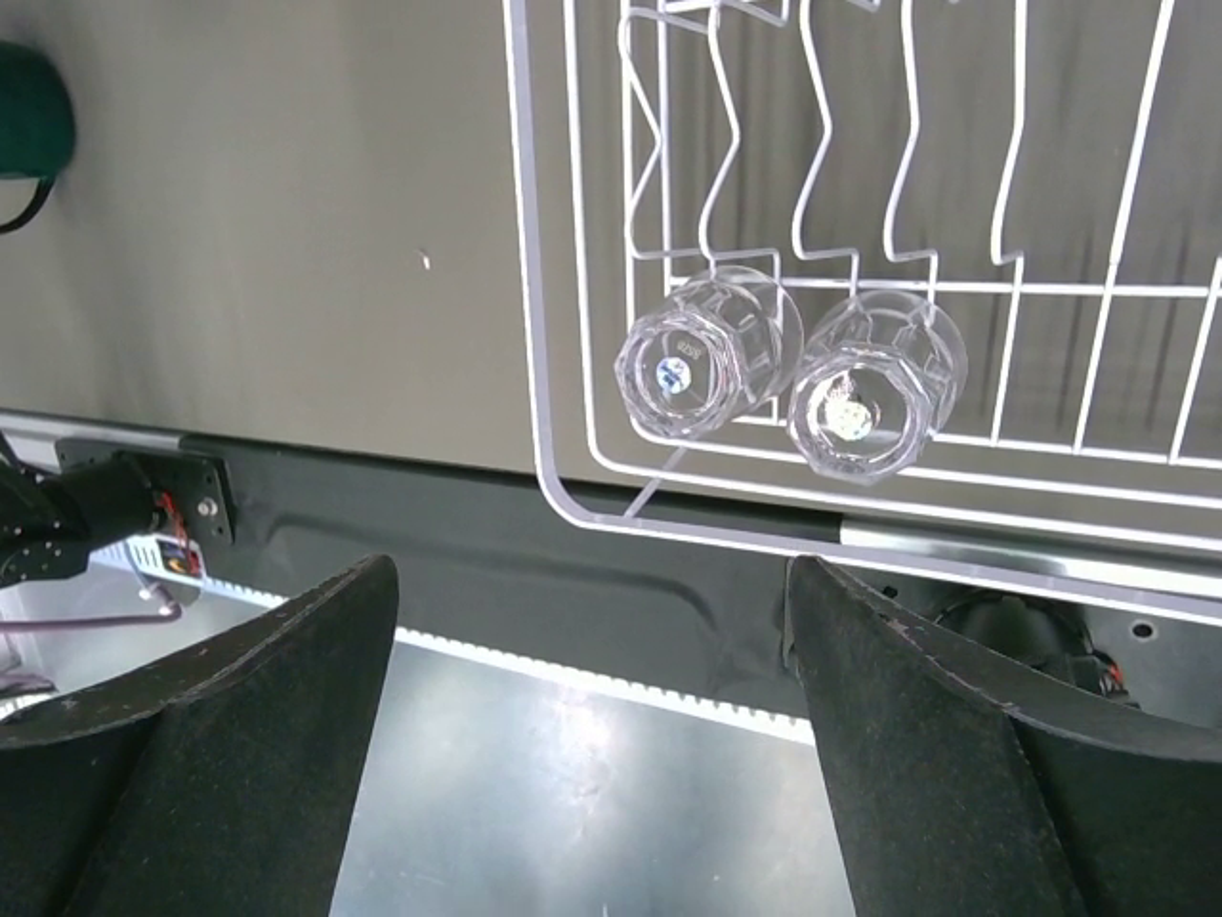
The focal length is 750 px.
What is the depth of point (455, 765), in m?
0.54
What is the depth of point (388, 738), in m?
0.56
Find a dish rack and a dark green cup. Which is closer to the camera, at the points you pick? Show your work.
Dish rack: pixel (533, 287), depth ≈ 26.6 cm
Dark green cup: pixel (29, 115), depth ≈ 47.1 cm
Compare the depths: 26.6 < 47.1
Closer: dish rack
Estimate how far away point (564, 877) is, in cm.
52.8
